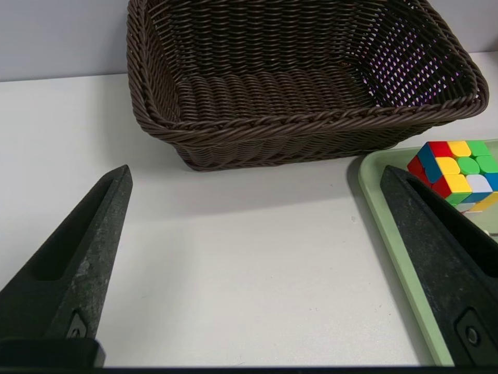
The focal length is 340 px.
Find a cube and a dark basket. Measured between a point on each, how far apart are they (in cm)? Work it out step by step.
Cube: pixel (460, 174), depth ≈ 28.2 cm
Dark basket: pixel (302, 83), depth ≈ 40.4 cm
Gap in the image plane ≈ 15.7 cm
Depth gap = 40.4 - 28.2 = 12.2 cm
Distance = √(gap in the image plane² + depth gap²) = √(15.7² + 12.2²) = 19.9 cm
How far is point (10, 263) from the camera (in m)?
0.29
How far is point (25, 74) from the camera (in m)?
0.40
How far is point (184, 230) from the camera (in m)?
0.31
